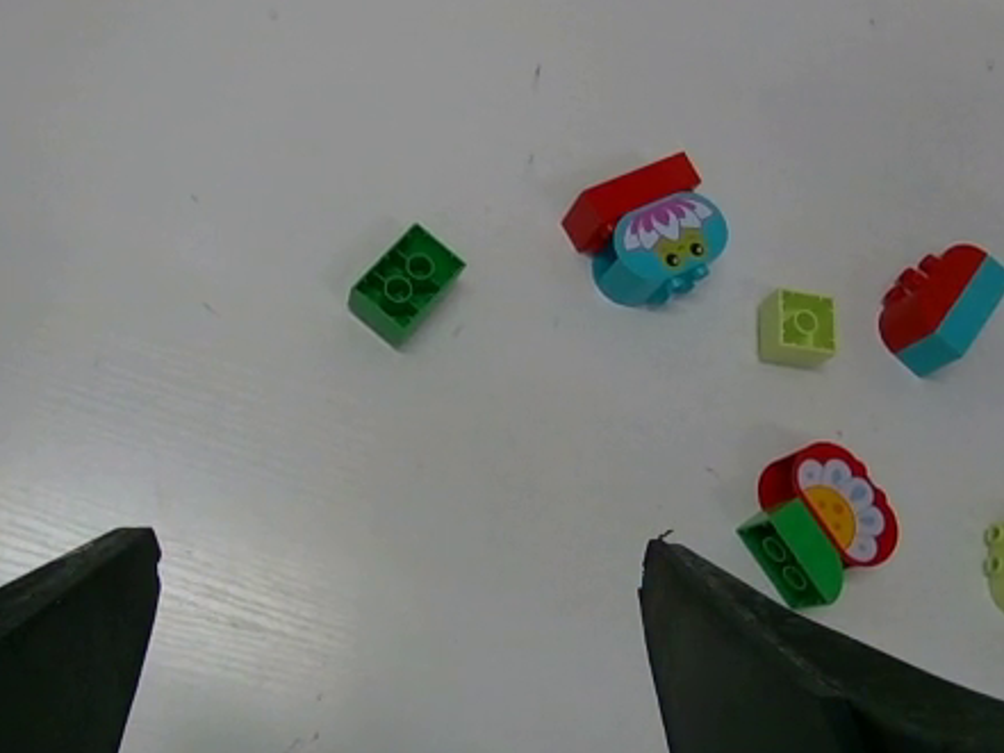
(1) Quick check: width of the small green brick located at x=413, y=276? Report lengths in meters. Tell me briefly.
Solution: Best guess: 0.032 m.
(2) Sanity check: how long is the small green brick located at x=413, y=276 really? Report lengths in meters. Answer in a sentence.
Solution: I'd guess 0.051 m.
